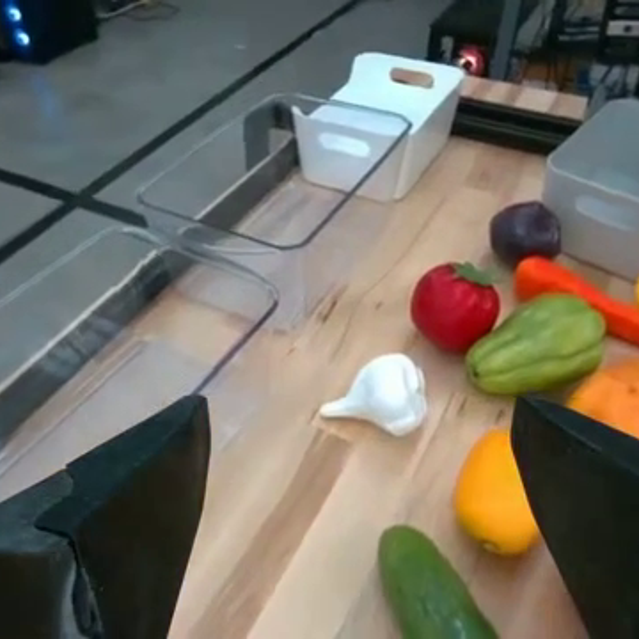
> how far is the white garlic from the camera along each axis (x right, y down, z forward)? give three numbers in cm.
(4.9, 4.9, 37.7)
